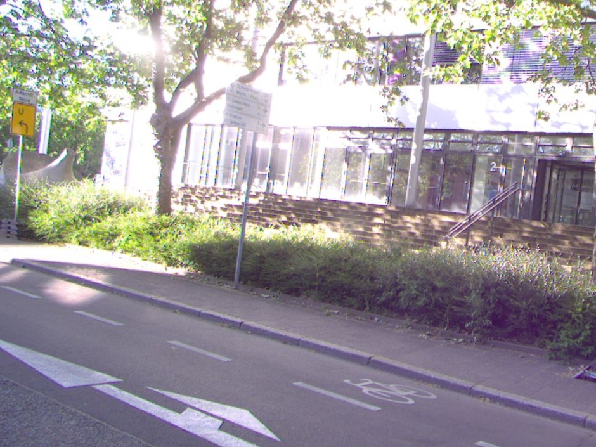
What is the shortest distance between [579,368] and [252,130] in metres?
6.88

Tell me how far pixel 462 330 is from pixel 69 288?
20.8ft

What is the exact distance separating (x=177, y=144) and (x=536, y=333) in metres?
9.74

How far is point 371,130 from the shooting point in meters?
26.6

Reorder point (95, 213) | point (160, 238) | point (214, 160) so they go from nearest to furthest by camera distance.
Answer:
point (160, 238)
point (95, 213)
point (214, 160)

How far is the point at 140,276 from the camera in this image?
1248 cm

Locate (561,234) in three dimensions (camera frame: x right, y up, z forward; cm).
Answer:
(713, -29, 1603)

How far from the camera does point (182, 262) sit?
43.8 feet

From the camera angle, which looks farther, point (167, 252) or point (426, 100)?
point (426, 100)

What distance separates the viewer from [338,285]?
10.5 metres

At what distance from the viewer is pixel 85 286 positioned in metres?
11.5

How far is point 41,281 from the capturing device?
11.5m

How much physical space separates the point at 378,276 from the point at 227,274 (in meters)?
3.35

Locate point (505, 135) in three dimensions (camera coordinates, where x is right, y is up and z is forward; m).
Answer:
(7.65, 3.18, 22.32)

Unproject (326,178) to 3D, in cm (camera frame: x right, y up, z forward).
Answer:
(134, 196, 2852)

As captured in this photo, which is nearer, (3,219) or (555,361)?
(555,361)

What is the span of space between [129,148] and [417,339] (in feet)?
80.6

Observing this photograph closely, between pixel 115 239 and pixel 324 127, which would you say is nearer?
pixel 115 239

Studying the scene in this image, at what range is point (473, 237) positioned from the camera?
16.8 metres

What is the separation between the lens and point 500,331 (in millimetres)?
8398

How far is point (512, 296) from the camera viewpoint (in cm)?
834

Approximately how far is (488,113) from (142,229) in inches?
545

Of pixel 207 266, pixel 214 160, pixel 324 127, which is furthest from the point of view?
pixel 214 160
